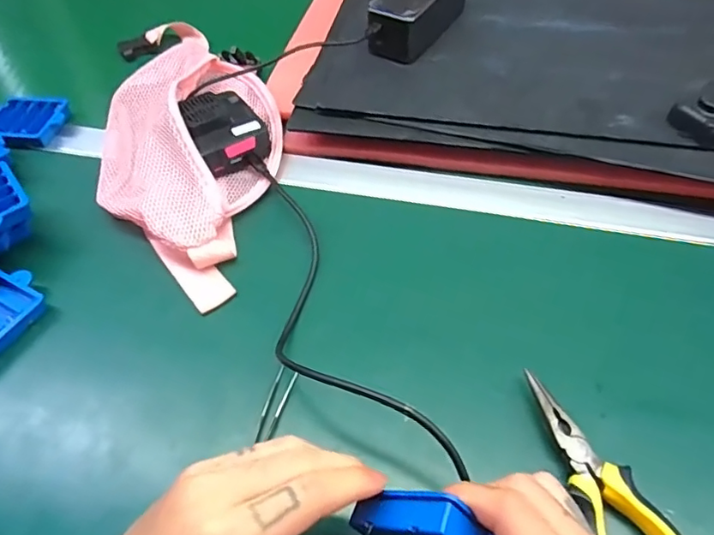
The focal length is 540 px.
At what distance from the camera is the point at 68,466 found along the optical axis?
35.9 centimetres

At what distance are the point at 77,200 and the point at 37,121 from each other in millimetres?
138

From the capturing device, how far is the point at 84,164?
51.7 centimetres

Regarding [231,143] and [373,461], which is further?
[231,143]

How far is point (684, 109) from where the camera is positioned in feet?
1.473

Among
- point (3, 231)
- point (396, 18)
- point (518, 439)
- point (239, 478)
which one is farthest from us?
point (396, 18)

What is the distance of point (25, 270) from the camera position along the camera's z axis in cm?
43.8

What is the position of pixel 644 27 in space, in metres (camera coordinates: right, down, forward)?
(0.297, -0.248, 0.541)

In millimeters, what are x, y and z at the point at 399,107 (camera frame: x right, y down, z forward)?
(39, -149, 495)

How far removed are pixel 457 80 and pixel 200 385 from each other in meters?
0.352

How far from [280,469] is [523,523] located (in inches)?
4.18

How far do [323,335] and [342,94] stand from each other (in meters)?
0.240

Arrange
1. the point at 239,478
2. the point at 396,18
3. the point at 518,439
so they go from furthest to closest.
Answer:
1. the point at 396,18
2. the point at 518,439
3. the point at 239,478

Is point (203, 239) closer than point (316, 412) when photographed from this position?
No

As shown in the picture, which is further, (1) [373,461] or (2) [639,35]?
(2) [639,35]

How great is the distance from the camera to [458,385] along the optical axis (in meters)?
0.390

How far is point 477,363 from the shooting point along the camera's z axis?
15.84 inches

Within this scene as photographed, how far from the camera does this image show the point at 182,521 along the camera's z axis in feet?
0.747

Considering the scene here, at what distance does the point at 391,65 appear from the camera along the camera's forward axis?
0.529 meters

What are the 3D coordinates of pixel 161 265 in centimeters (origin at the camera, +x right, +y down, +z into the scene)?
(-15.9, -0.2, 45.0)

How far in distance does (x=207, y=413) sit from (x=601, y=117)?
40.4 centimetres

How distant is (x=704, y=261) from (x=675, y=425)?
14.7 cm

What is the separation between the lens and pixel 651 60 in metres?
0.507
